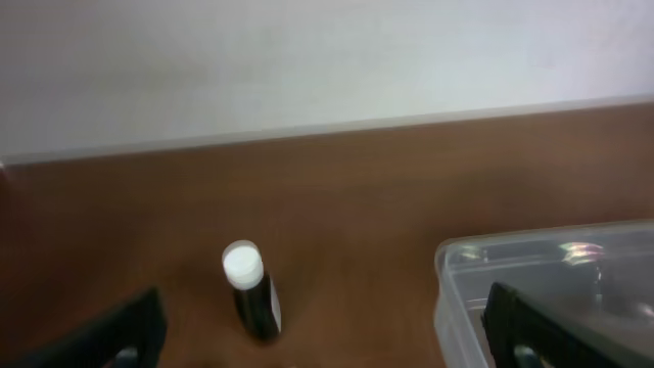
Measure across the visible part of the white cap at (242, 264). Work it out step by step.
True size ≈ 2.9 cm
Endpoints: (224, 271), (260, 259)
Size in the image = √((260 − 224)² + (271 − 259)²) = 38 px
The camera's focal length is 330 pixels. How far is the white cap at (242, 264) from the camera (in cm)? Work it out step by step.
Distance from the camera = focal length × true size / size in the image = 330 × 2.9 / 38 = 25.2 cm
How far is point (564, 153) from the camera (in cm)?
51.0
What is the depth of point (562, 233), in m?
0.28
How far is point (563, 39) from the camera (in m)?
0.53
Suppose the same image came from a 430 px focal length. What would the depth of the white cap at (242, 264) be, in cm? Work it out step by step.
Distance from the camera = focal length × true size / size in the image = 430 × 2.9 / 38 = 32.8 cm
